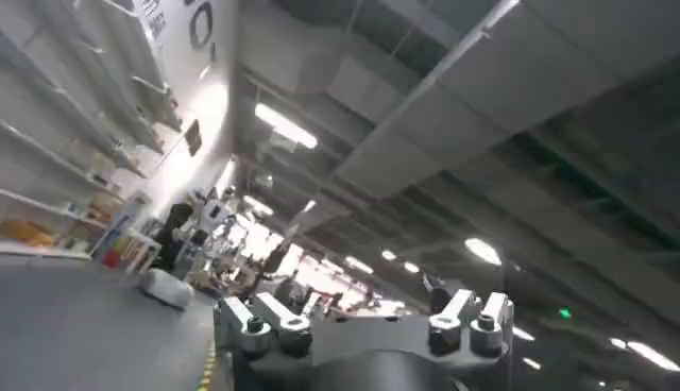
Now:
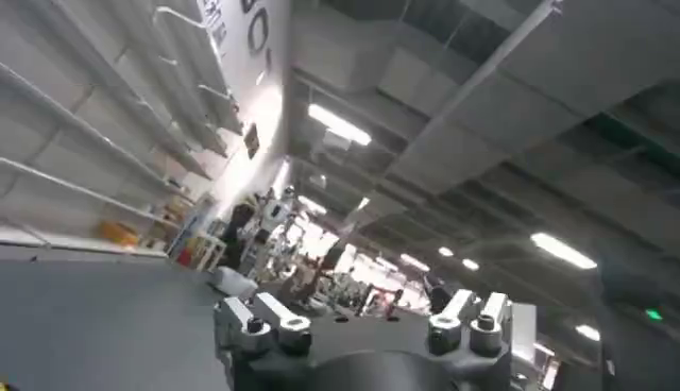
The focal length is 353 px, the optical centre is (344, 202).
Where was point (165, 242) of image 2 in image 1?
[87, 243]
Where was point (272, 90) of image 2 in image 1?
[217, 87]
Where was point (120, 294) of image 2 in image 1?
[24, 302]
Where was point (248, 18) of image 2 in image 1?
[190, 11]
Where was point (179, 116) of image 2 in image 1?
[106, 108]
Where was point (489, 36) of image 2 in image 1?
[430, 52]
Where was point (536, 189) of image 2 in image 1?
[470, 198]
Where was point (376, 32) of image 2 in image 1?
[325, 37]
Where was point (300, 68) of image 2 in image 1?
[247, 67]
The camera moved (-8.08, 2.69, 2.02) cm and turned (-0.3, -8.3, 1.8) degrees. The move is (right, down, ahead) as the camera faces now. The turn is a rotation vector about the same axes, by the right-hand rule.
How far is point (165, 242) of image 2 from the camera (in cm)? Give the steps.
Same point in image 1: (87, 243)
Lens distortion: small
Without the rotation = (87, 243) rotated by (0.3, 8.3, -1.8) degrees = (160, 244)
Shift in x = 160 − 165 = -5 px, too small to triangulate
Depth by eye ≈ 428.3 cm
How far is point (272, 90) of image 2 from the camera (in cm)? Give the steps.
Same point in image 1: (217, 87)
Lens distortion: small
Without the rotation = (217, 87) rotated by (0.3, 8.3, -1.8) degrees = (269, 93)
Shift in x = 269 − 272 = -3 px, too small to triangulate
Depth by eye ≈ 591.8 cm
